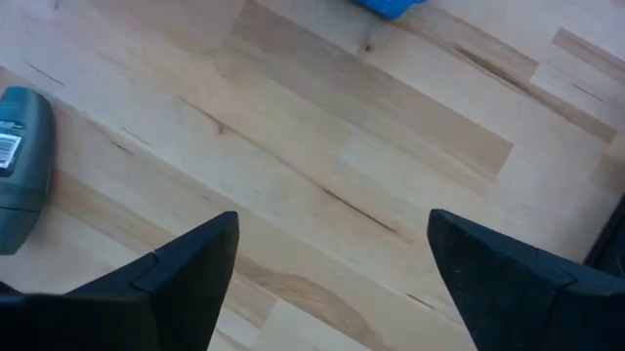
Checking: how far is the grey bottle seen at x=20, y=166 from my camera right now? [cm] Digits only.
20.7
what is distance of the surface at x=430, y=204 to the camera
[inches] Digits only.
9.0
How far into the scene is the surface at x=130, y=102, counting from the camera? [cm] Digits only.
23.3
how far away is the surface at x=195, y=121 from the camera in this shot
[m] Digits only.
0.232
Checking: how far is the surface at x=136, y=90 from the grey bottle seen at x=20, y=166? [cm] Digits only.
8.8
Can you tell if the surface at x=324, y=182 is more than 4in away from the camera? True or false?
true
